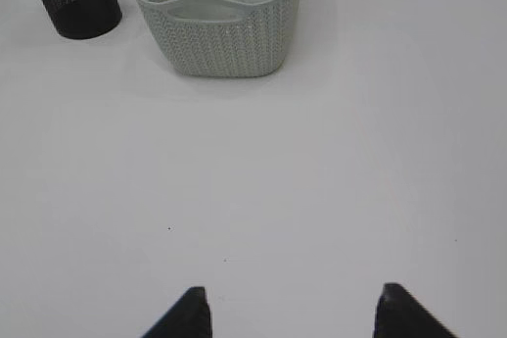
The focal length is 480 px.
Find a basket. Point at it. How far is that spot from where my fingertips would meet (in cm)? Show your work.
Where the fingertips would meet: at (290, 299), depth ≈ 12.1 cm
Basket: at (221, 29), depth ≈ 44.9 cm
Ahead = object depth - fingertip depth = 44.9 - 12.1 = 32.8 cm
Right of the fingertips ≈ -6.7 cm
Down from the fingertips ≈ -18.2 cm
Distance = sqrt(ahead^2 + right^2 + down^2) = sqrt(32.8^2 + (-6.7)^2 + (-18.2)^2) = 38.1 cm
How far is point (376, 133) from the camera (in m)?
0.45
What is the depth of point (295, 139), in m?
0.45
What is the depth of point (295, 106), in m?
0.48
